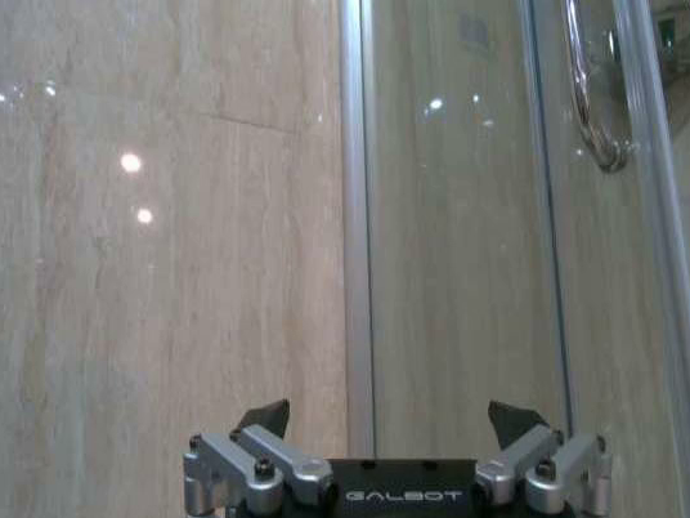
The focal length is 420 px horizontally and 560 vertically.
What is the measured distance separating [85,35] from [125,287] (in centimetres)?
26.8

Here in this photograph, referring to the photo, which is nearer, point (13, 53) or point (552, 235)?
point (552, 235)

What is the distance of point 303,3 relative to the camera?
752 millimetres

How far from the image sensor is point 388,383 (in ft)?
2.10

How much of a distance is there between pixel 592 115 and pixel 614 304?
0.12 m

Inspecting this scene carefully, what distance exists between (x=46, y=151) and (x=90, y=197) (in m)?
0.07

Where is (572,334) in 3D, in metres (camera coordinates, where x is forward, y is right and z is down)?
(0.339, 0.191, 0.047)

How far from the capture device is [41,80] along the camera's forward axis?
1.901 ft

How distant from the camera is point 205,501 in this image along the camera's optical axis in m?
0.15

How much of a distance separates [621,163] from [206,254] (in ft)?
1.70

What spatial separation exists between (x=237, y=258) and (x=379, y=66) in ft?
1.14

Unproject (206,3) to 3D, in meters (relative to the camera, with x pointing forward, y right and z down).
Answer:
(0.684, -0.214, -0.299)

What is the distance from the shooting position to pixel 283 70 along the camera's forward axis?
71.8 centimetres

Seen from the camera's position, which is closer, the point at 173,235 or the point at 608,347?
the point at 608,347

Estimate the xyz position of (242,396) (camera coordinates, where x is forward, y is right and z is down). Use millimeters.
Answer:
(613, -144, 148)

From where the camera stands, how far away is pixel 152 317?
1.918 feet

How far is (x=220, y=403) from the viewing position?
1.973 ft

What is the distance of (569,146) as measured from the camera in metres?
0.35

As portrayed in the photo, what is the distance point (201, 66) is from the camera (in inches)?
26.17

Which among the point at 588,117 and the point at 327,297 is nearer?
the point at 588,117

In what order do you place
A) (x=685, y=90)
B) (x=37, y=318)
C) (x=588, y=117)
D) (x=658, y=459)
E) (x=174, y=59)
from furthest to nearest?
(x=685, y=90) > (x=174, y=59) > (x=37, y=318) > (x=588, y=117) > (x=658, y=459)

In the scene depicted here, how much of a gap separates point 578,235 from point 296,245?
1.417 ft

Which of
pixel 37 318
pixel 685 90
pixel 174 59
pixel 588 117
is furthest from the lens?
pixel 685 90
